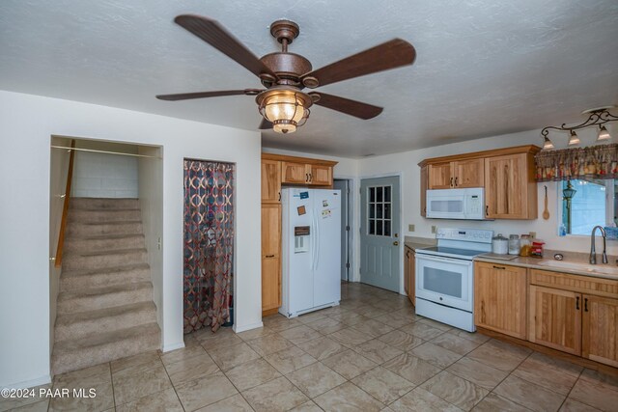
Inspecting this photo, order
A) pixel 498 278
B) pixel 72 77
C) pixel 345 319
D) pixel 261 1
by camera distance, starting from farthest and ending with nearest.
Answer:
pixel 345 319
pixel 498 278
pixel 72 77
pixel 261 1

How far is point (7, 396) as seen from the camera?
234 cm

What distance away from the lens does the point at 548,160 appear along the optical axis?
3.37 meters

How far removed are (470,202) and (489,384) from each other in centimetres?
208

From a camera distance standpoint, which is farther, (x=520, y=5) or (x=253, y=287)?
(x=253, y=287)

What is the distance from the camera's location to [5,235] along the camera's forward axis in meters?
2.38

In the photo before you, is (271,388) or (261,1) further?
(271,388)

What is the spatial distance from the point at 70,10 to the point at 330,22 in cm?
122

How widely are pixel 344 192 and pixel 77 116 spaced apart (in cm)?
420

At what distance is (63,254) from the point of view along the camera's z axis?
11.8ft

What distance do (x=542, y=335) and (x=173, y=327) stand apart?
3741mm

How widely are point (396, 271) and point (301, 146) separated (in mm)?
2593

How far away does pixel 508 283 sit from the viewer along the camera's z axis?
3266mm

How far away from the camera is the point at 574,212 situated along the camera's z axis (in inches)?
131

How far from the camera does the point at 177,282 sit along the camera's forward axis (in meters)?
3.16

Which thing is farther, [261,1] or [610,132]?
[610,132]

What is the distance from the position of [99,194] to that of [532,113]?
5732 mm

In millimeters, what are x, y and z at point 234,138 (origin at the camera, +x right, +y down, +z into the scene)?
(-861, -778, 3486)

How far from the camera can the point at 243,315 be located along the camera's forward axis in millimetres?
3574

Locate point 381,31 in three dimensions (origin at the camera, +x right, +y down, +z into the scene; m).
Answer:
(0.38, -0.91, 1.58)

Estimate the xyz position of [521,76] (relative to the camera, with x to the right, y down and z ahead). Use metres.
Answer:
(1.49, -0.90, 2.12)

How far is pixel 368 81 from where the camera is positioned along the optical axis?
7.08 ft

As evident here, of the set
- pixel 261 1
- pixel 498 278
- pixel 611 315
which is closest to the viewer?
pixel 261 1
